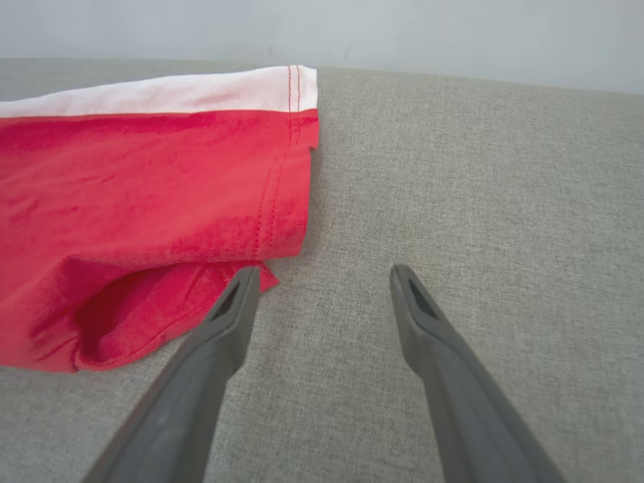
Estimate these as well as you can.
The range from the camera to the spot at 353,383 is 12.2 cm.
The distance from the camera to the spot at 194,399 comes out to 6.5 cm.
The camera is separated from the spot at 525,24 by 31.6 cm.
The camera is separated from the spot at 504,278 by 13.8 cm.
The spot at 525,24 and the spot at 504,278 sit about 32.3 cm from each other.
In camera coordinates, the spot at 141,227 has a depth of 15.5 cm.
